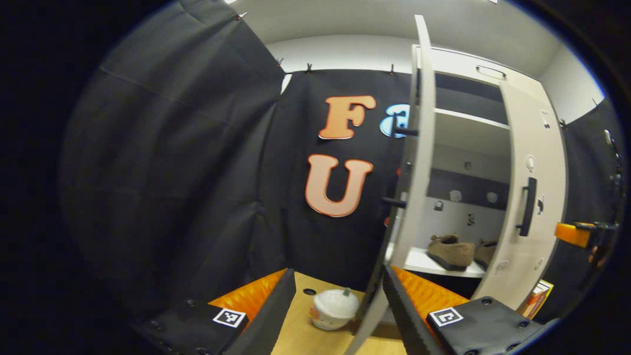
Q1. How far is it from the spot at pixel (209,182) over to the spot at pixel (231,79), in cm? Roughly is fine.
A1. 51 cm

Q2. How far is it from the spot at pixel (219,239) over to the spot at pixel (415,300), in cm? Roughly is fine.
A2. 90 cm

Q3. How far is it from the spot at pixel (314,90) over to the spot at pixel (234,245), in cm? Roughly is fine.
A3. 113 cm

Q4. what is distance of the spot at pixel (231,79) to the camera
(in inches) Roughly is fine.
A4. 27 in

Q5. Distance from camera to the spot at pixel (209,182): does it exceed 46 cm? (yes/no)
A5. yes

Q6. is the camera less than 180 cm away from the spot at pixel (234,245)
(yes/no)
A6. yes

